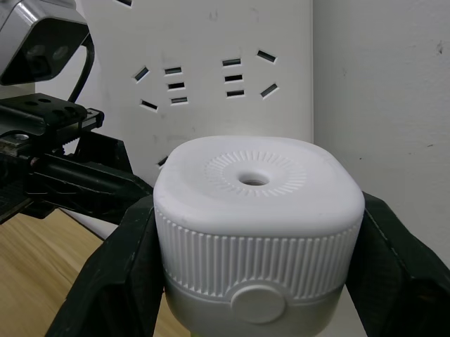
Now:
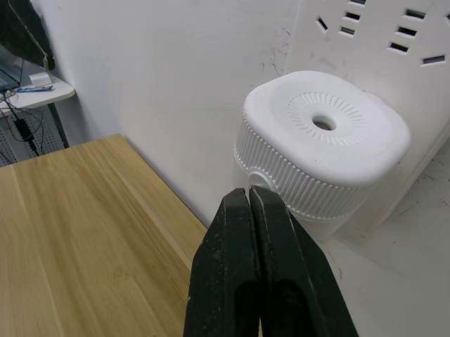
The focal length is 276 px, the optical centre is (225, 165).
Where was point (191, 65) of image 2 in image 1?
hidden
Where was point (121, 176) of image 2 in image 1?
[44, 237]
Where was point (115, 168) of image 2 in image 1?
[36, 230]
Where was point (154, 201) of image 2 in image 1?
[82, 254]
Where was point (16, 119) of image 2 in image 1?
out of view
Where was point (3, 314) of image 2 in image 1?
out of view
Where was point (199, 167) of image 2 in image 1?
hidden
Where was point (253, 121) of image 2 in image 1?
moved
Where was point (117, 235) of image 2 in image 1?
[45, 302]
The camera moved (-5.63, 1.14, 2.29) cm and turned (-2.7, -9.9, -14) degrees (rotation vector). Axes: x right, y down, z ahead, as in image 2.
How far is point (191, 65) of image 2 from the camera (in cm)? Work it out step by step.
In image 1: hidden, so can't triangulate
Depth ≈ 28.7 cm
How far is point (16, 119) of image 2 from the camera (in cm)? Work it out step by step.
In image 1: out of view, so can't triangulate
Depth ≈ 85.8 cm
